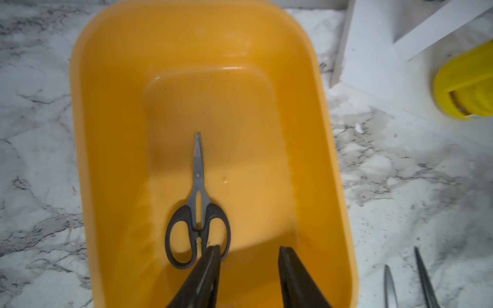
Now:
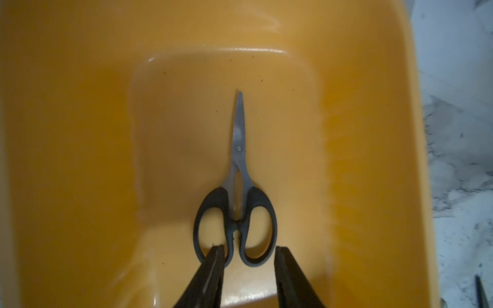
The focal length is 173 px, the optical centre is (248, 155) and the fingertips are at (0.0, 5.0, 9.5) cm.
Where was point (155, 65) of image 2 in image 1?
[160, 81]
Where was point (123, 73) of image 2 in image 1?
[138, 90]
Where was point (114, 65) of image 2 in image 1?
[133, 85]
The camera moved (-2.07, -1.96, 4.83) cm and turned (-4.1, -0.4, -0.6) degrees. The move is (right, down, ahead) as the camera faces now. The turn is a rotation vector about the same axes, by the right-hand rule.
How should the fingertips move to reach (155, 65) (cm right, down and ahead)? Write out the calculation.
Same point in image 1: (160, 81)
Lens distortion: small
Corrected for the turn = (160, 81) rotated by (4.1, 0.4, 0.6) degrees = (159, 65)
Parallax in x = 159 - 155 = 4 px, too small to triangulate
Depth: about 12.1 cm
Right of the camera: about -6.5 cm
Down from the camera: about -6.0 cm
Offset = (right, down, depth) - fingertips = (-6.5, -6.0, 12.1) - (0.0, 5.0, 9.5) = (-6.5, -11.0, 2.6) cm
If I closed now, would that point be between the fingertips? no
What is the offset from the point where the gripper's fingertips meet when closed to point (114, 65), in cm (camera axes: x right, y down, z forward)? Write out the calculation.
Same point in image 1: (133, 85)
Lens distortion: small
Corrected for the turn = (133, 85) rotated by (4.1, 0.4, 0.6) degrees = (132, 69)
Parallax in x = 132 - 114 = 18 px
Pixels from centre = 132 - 248 = -116 px
Depth = (focal length * move right - pixels from centre * move ahead) / parallax = (173 * (-2.07) - (-116) * 4.83) / 18 = (-358.11 - (-560.28)) / 18 = 202.17 / 18 = 11.2 cm
Right of the camera: about -8.7 cm
Down from the camera: about -5.5 cm
Offset = (right, down, depth) - fingertips = (-8.7, -5.5, 11.2) - (0.0, 5.0, 9.5) = (-8.7, -10.5, 1.7) cm
If I closed now, would that point be between the fingertips? no
